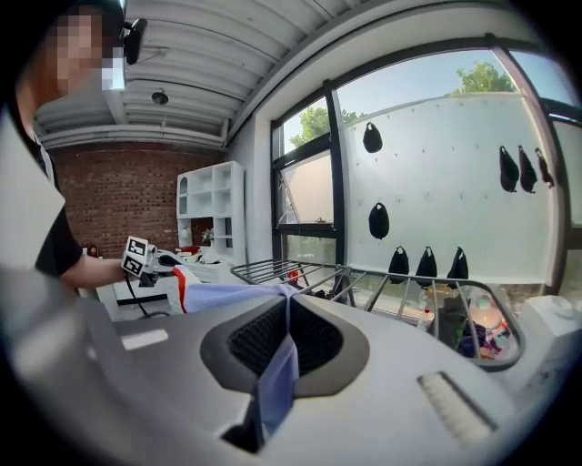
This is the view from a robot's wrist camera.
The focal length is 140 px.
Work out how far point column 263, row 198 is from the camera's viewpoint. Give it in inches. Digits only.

66.3

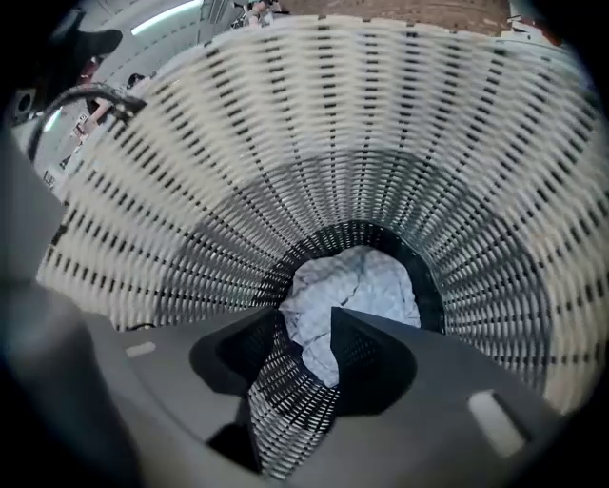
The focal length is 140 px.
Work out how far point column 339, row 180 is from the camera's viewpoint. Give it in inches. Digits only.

7.9

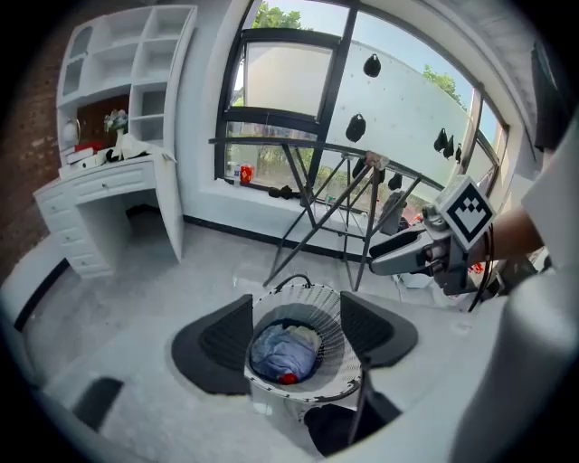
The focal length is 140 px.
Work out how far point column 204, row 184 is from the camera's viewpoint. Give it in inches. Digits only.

43.1

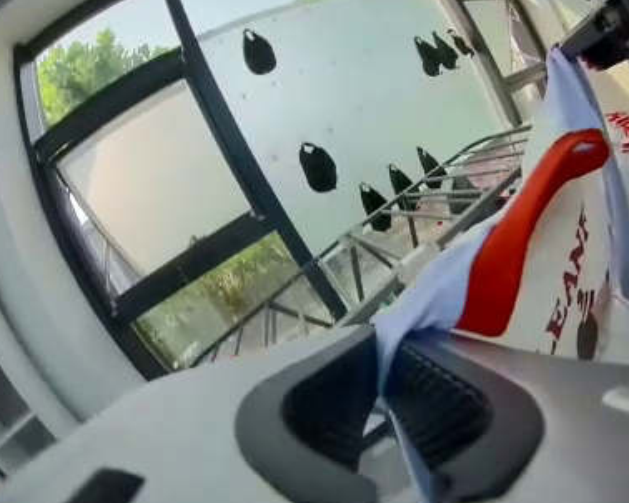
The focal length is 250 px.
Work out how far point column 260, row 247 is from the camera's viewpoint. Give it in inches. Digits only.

47.8

